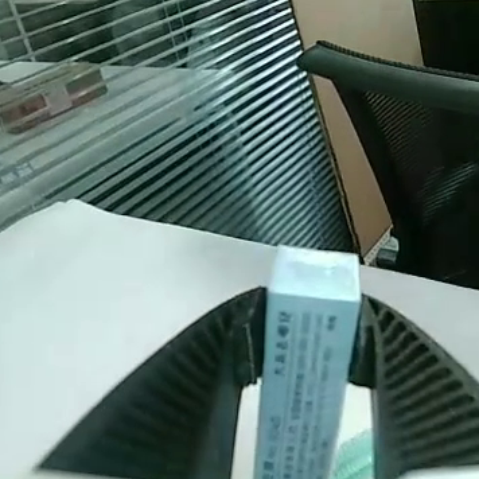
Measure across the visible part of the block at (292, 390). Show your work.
True span ≈ 1.9 cm
Edge pixels: (259, 387), (345, 395)
Span in pixels = √((345 − 259)² + (395 − 387)²) = 86 px
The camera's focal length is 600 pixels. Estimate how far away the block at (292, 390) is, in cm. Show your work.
Distance = focal length × true span / span in pixels = 600 × 1.9 / 86 = 13.3 cm
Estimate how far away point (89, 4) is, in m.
0.808
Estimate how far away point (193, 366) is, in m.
0.105
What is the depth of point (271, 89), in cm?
113.4
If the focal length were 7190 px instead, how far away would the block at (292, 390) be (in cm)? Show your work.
Distance = focal length × true span / span in pixels = 7190 × 1.9 / 86 = 158.8 cm
